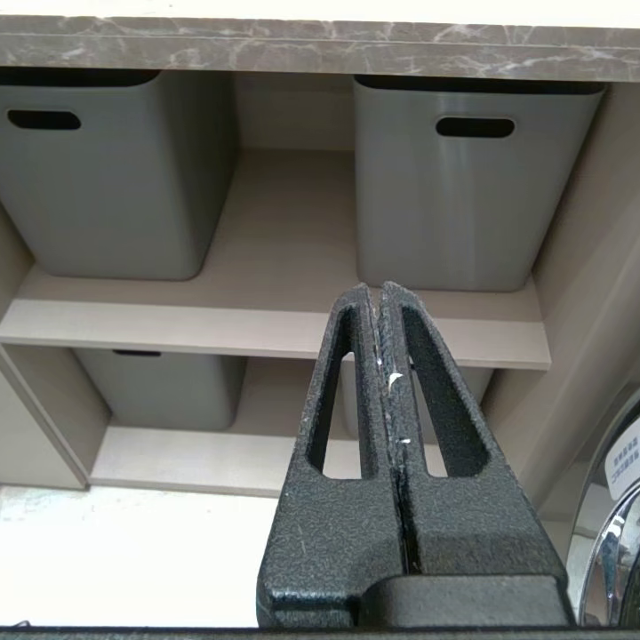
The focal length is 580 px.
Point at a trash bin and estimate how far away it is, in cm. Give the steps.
Position in the image: (466, 143)
Edges: (357, 180), (564, 187)
Apparent span = √((564 - 357)² + (187 - 180)²) = 207 px
Real span ≈ 22.9 cm
Depth = focal length · real span / apparent span = 580 · 22.9 / 207 = 64.2 cm
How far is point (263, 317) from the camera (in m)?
0.756
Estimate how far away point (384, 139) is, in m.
0.596
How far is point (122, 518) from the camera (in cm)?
102.2
